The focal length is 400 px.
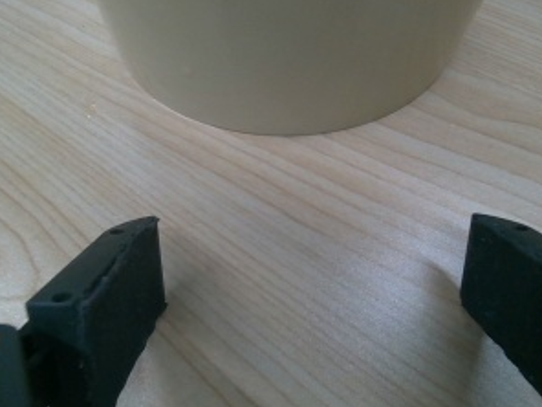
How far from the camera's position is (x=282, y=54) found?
0.099 metres

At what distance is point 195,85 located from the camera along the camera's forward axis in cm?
11.6

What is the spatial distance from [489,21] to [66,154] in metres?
0.163

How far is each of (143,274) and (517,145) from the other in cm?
11.8

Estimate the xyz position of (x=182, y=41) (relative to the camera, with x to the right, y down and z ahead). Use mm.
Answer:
(-23, -41, 102)

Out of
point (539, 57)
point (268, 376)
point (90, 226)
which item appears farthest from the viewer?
point (539, 57)

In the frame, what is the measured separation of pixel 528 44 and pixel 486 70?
0.024 metres

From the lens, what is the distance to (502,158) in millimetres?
122

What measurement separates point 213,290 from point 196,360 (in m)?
0.017

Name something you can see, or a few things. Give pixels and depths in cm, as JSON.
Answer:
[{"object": "cream container", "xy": [290, 52], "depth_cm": 9.9}]

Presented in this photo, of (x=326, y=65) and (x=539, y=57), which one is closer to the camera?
(x=326, y=65)

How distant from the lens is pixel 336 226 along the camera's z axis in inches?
4.39

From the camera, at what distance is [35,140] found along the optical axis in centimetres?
12.9

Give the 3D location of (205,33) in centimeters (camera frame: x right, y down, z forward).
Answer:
(-1.6, -4.1, 9.7)

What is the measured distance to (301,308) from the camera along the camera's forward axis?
0.100 metres

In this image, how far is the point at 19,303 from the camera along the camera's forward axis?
0.102 m

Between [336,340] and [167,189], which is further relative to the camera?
[167,189]

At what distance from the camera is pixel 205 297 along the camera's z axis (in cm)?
10.2
